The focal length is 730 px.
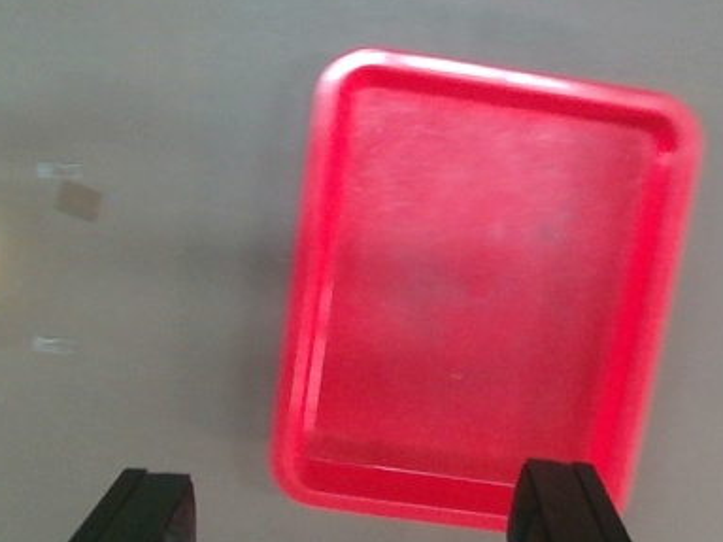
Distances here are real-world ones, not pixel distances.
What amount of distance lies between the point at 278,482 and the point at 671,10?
1.436ft

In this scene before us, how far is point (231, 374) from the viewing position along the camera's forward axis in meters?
0.56

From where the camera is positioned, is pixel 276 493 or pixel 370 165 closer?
pixel 370 165

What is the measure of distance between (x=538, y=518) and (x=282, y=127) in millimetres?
384

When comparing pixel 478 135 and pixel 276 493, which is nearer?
pixel 478 135

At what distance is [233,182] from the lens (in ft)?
1.74

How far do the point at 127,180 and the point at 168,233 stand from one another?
1.88 inches

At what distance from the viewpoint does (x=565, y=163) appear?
515 mm

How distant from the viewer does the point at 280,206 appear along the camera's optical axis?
53.3 cm

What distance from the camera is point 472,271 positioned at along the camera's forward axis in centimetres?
53.3

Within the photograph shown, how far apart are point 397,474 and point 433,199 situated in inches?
8.34

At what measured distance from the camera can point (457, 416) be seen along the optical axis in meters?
0.56

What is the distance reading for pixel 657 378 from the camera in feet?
1.79

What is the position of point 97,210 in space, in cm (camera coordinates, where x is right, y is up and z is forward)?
(-19.1, 4.4, 54.0)

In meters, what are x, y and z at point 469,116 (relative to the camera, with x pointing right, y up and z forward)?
(0.076, 0.110, 0.511)

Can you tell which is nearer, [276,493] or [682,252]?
[682,252]

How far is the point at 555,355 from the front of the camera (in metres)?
0.54

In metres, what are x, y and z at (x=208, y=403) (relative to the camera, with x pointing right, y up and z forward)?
(-0.115, -0.100, 0.565)

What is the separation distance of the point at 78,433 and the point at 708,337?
19.11 inches

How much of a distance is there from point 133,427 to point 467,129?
338 mm

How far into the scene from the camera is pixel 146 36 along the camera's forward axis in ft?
1.69
